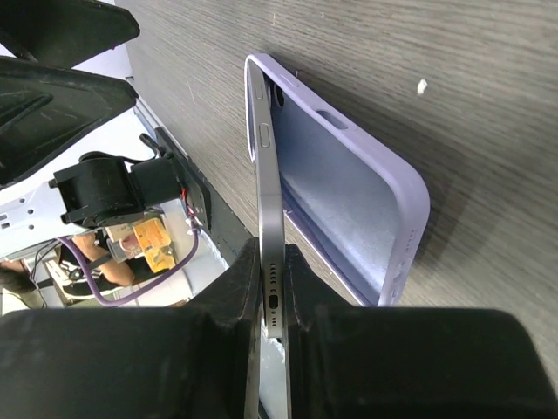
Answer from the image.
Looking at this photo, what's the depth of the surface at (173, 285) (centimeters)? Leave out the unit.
82.5

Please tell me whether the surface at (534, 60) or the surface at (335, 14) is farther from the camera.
surface at (335, 14)

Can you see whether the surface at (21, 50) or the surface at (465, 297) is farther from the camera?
surface at (21, 50)

